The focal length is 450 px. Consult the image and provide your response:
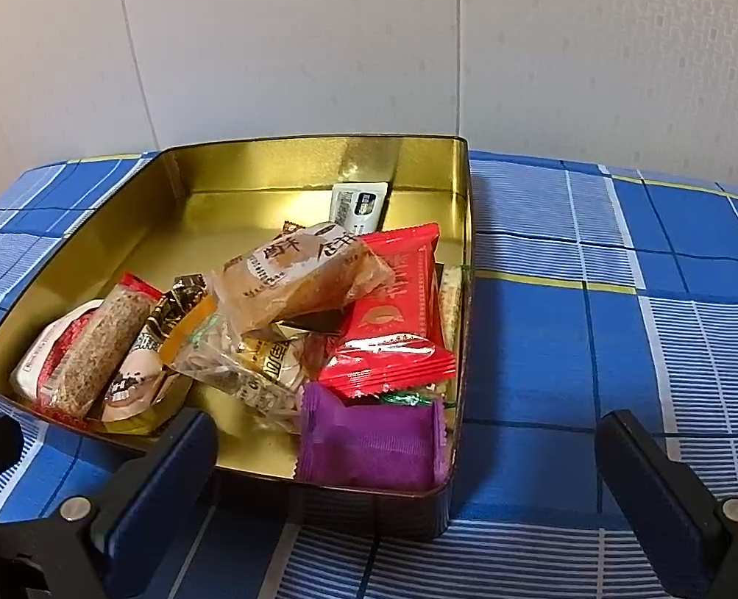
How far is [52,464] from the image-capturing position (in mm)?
204

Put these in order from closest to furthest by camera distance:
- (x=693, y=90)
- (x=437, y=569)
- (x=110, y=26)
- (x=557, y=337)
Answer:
(x=437, y=569) → (x=557, y=337) → (x=693, y=90) → (x=110, y=26)

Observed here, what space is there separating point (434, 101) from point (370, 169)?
0.439 feet

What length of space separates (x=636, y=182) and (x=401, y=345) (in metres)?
0.307

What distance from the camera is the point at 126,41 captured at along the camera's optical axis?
0.437 meters

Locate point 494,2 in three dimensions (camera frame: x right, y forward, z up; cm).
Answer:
(11.1, 34.2, 27.5)

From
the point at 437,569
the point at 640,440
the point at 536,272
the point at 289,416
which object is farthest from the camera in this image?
the point at 536,272

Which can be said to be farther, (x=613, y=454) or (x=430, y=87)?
(x=430, y=87)

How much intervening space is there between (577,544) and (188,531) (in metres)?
0.171

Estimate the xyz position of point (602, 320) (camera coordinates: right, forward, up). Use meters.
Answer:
(0.140, 0.247, -0.014)

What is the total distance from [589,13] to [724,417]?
361 millimetres

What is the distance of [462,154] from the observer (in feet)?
1.028

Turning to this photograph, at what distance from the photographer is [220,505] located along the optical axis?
0.183 m

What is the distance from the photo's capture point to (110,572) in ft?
0.189

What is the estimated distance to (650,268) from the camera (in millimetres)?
274

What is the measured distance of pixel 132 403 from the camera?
19.7 centimetres

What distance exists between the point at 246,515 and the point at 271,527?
0.013m

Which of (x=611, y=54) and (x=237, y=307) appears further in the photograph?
(x=611, y=54)

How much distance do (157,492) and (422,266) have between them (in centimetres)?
18.3

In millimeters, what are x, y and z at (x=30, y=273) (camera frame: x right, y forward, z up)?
(-329, 349, 20)

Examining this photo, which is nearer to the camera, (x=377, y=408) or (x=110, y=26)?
(x=377, y=408)

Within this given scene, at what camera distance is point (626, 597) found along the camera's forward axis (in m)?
0.134

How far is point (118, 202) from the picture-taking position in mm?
325
